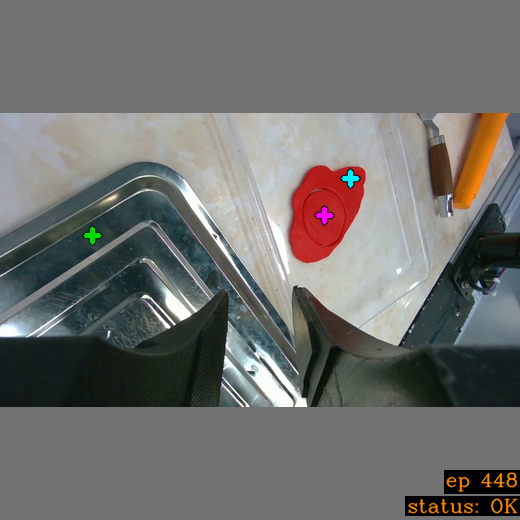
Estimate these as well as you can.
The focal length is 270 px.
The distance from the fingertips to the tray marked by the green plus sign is fifteen centimetres.
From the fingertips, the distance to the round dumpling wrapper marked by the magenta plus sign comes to nineteen centimetres.
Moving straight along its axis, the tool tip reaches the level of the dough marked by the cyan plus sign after twenty-one centimetres.
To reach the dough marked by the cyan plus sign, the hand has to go right.
